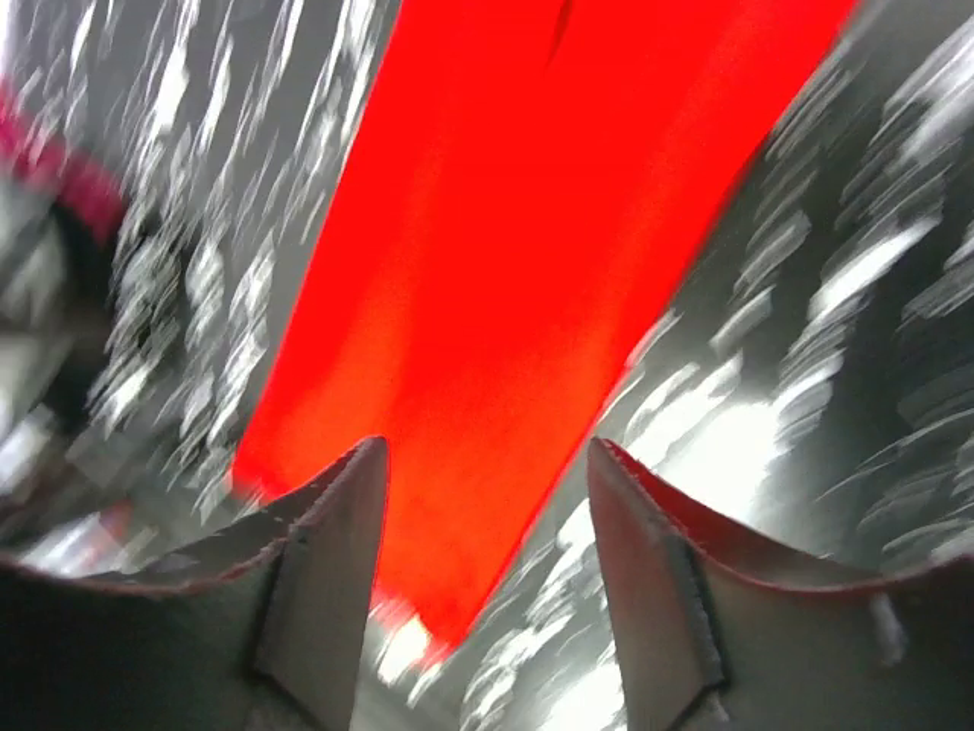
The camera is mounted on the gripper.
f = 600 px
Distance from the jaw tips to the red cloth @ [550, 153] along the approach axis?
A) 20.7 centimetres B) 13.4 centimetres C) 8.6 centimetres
A) 20.7 centimetres
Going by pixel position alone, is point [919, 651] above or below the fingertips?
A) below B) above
A) below
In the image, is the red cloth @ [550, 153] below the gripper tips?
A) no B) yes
A) no
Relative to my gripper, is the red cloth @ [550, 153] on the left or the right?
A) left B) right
B) right
